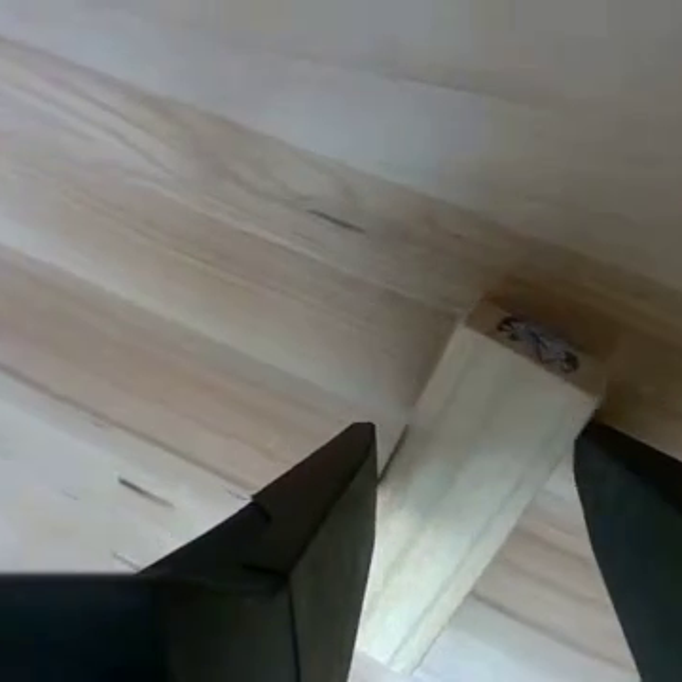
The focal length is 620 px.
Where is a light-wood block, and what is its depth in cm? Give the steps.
Pixel: (482, 482)
Edges: (403, 445), (525, 509)
Apparent size = sqrt((525 - 403)^2 + (509 - 445)^2) = 138 px
True size ≈ 2.3 cm
Depth = focal length * true size / apparent size = 620 * 2.3 / 138 = 10.3 cm
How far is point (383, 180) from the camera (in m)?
0.10
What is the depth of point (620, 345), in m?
0.10
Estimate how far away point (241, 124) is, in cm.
10.8
